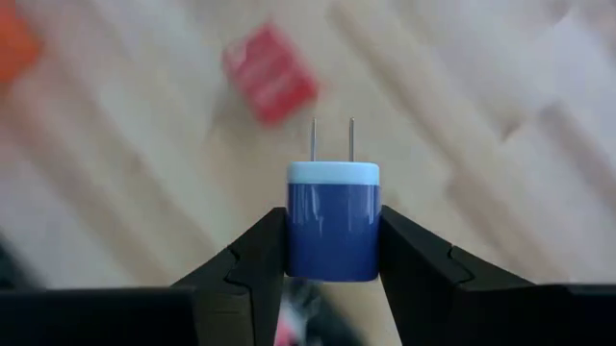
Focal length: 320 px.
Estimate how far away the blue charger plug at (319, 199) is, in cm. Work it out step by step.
Real size ≈ 2.9 cm
Opposite edges: (287, 199), (379, 200)
Apparent size = √((379 − 287)² + (200 − 199)²) = 92 px
Depth = focal length × real size ÷ apparent size = 320 × 2.9 ÷ 92 = 10.1 cm
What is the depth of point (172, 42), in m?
0.24
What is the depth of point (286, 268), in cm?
9.8
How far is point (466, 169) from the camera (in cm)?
23.7
